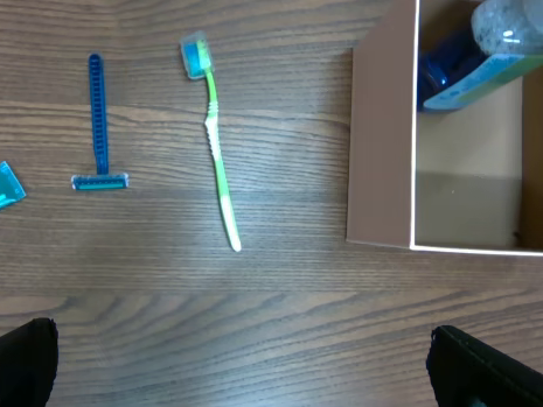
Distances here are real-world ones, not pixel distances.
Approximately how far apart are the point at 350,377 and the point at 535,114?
12.22 inches

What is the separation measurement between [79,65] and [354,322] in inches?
12.96

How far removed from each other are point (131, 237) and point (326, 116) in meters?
0.20

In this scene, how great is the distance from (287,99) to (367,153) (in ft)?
0.29

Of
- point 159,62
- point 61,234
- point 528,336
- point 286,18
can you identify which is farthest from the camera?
point 528,336

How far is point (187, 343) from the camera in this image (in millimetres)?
316

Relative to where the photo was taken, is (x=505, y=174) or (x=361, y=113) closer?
(x=361, y=113)

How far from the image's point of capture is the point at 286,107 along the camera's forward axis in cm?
34.7

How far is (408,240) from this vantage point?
26.0 centimetres

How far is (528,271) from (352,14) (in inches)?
12.06

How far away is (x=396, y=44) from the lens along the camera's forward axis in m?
0.29

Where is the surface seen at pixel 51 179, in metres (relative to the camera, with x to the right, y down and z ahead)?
(-0.181, -0.020, 0.299)

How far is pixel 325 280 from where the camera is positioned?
346mm

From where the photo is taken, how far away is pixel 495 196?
38.9cm

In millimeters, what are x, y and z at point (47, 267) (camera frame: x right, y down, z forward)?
(-183, 52, 295)

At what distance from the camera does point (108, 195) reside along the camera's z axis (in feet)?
1.01

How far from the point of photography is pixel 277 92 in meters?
0.35

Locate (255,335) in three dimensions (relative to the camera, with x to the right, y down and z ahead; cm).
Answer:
(-1.5, 11.5, 32.9)

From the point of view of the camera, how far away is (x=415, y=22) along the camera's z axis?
0.880 ft

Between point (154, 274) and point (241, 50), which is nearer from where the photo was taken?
point (154, 274)

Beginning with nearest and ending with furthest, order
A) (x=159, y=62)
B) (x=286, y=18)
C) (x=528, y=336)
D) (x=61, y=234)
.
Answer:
(x=61, y=234) → (x=159, y=62) → (x=286, y=18) → (x=528, y=336)

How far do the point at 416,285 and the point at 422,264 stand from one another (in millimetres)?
21

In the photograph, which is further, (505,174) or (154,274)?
(505,174)
